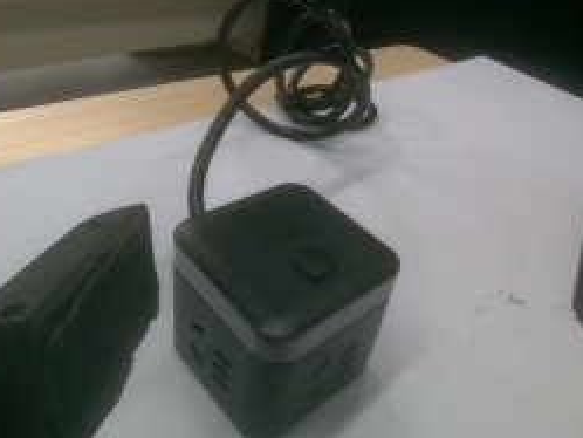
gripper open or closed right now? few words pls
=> Open, jaws apart
distance from camera to the black cube power socket located at (282,308)? [centimeters]
=> 14.8 cm.
Could you work out the distance between the spot at pixel (80,85) and the spot at pixel (380,347)? [centimeters]
=> Roughly 167.9 cm in a straight line.
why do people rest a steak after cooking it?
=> Resting lets the juices settle back into the meat so fewer run out when it's cut.
how far between the spot at pixel (143,179) and the spot at pixel (202,350)
[centimeters]
=> Close to 14.0 cm.
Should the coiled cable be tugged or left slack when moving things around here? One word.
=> Slack
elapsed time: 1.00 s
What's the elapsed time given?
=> The elapsed time is 1.00 s.
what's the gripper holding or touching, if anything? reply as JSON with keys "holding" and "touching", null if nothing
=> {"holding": null, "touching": null}
I'd like to know the distance between the black cube power socket located at (282,308) and the spot at pixel (366,340). [centimeters]
=> About 5.1 cm.
